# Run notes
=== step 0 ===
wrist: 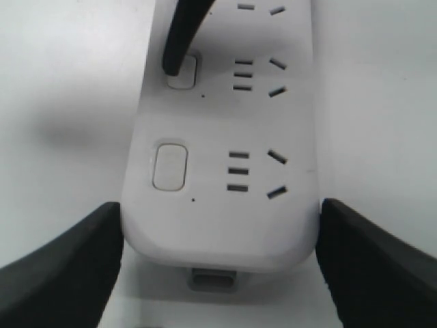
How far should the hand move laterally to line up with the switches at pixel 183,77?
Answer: left: 0.5 in
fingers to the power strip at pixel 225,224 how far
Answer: 0.7 in
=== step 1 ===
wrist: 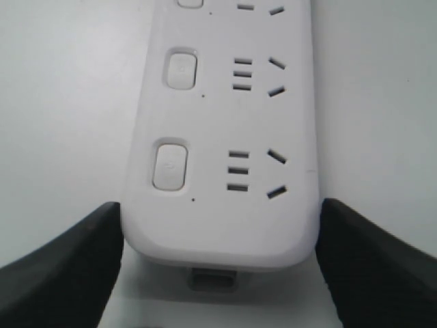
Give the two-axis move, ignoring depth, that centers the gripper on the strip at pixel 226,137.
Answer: right: 0.1 in / up: 1.4 in
